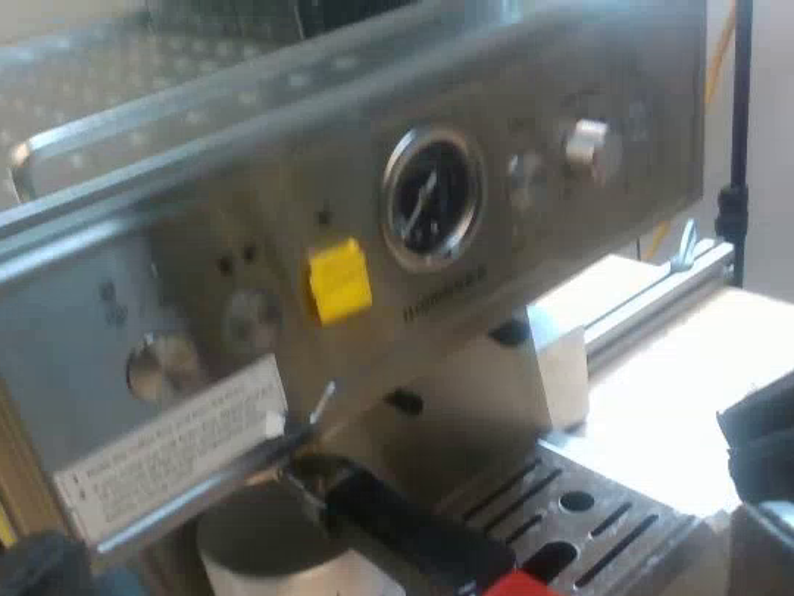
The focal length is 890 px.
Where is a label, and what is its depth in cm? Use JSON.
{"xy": [124, 481], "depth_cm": 24.0}
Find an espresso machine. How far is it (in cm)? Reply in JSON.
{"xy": [218, 242], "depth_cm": 23.6}
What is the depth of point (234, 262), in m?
0.242
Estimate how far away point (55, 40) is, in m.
0.382
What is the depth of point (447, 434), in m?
0.497
